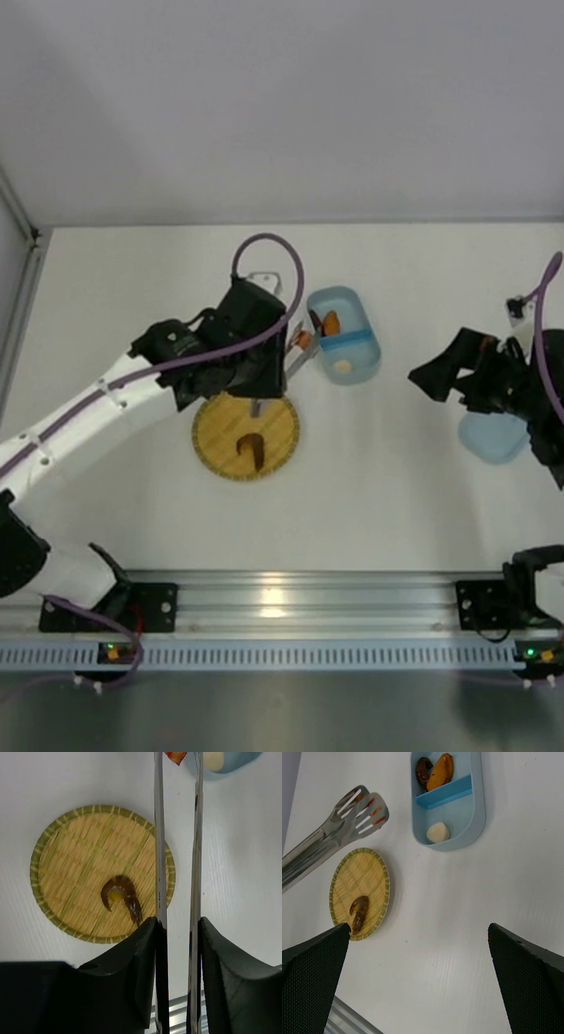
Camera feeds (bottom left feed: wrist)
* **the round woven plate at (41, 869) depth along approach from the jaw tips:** 12 cm
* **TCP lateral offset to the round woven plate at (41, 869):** Left 17 cm
